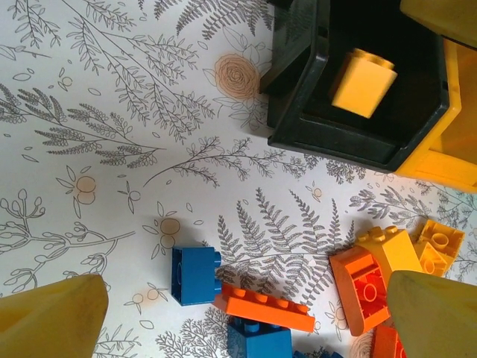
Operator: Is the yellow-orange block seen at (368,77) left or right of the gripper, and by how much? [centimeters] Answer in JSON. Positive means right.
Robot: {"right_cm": 9.2}
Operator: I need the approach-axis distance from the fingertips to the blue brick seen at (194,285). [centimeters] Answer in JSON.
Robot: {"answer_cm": 5.1}
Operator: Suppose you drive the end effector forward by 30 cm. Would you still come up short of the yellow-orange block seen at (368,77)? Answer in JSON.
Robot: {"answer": false}
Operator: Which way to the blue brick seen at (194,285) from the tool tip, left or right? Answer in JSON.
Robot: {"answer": "left"}
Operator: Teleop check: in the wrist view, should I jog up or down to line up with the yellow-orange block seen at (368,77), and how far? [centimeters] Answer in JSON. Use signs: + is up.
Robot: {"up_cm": 4.6}
